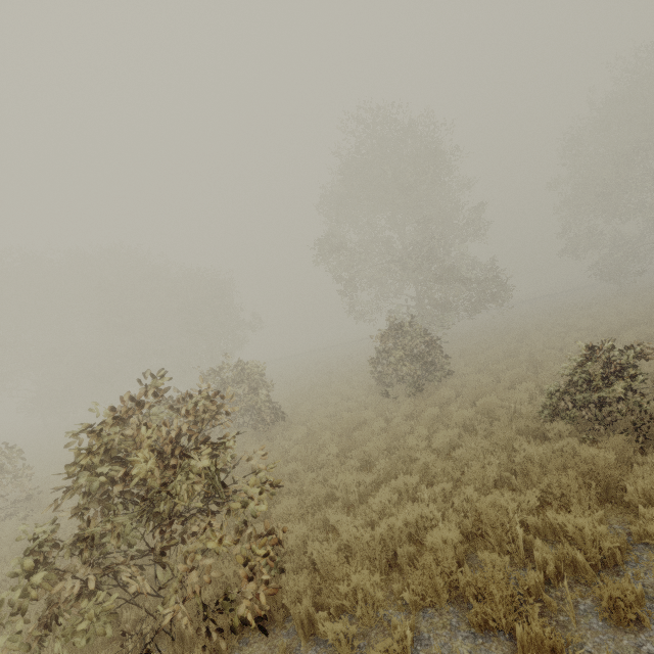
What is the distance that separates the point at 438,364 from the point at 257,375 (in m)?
8.04

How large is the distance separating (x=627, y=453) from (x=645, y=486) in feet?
4.92

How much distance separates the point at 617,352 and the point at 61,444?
2996 centimetres

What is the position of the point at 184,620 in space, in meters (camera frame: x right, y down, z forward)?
(-1.59, 3.28, 3.66)

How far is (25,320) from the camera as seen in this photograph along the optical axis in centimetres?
3212

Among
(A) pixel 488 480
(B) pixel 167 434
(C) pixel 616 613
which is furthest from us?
(A) pixel 488 480

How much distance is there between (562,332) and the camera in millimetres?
18391

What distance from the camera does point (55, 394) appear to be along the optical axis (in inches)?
1184

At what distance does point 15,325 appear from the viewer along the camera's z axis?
3241 centimetres

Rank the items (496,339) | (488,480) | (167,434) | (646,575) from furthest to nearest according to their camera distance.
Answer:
(496,339) > (488,480) > (167,434) > (646,575)

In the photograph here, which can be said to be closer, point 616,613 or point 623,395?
point 616,613

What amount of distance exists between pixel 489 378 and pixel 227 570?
1126cm

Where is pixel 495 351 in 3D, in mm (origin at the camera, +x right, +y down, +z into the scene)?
(8707, 1244, 16938)

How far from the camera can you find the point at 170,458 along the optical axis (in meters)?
4.86

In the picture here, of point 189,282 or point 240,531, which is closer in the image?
point 240,531

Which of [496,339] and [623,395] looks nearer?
[623,395]

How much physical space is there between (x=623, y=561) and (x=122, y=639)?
23.6 feet

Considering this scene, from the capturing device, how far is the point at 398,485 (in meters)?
6.77

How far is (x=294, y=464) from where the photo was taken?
9.12m

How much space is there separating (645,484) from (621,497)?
1.84ft

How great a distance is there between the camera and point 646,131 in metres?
24.1

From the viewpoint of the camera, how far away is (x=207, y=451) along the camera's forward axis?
439 cm
